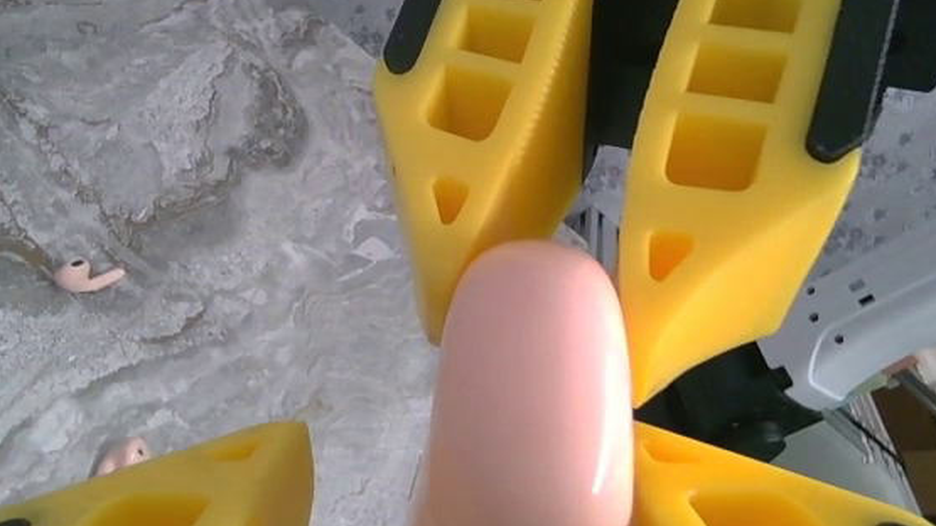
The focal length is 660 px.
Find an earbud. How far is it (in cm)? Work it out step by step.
Location: (71, 275)
Opposite edges: (54, 275), (123, 275)
Apparent size = 123 − 54 = 69 px
Real size ≈ 3.2 cm
Distance from the camera = focal length × real size / apparent size = 660 × 3.2 / 69 = 30.6 cm
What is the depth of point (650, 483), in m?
0.069
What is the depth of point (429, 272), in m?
0.084
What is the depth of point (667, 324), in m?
0.075
